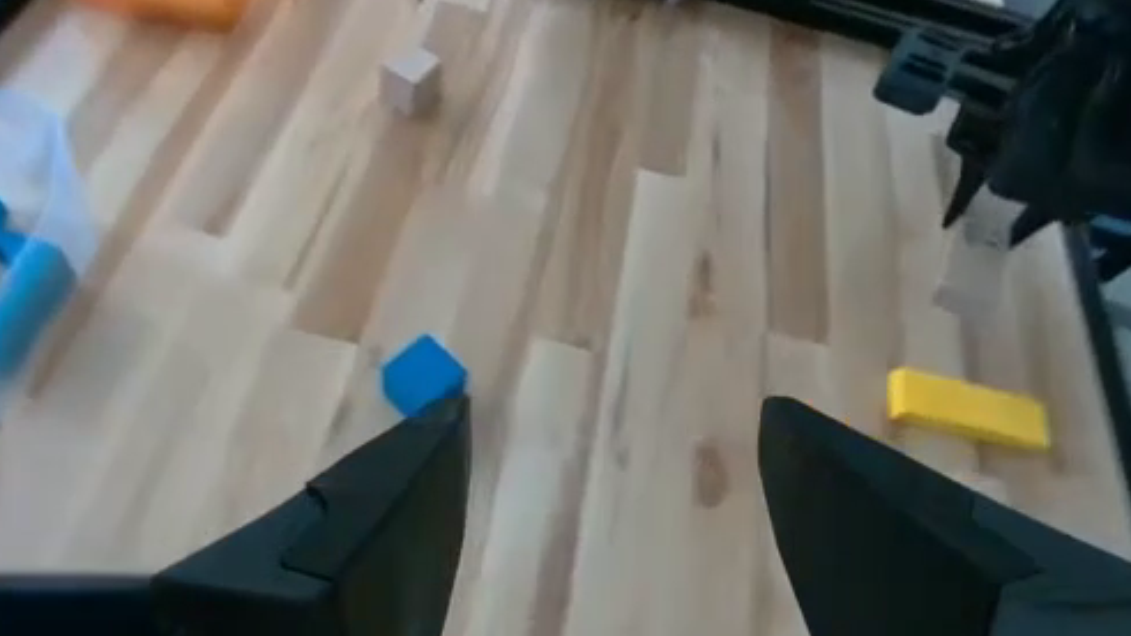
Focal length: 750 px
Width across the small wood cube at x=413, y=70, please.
Measured across, the small wood cube at x=413, y=70 comes to 1.4 inches.
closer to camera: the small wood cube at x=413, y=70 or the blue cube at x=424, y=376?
Between the small wood cube at x=413, y=70 and the blue cube at x=424, y=376, the one closer to the camera is the blue cube.
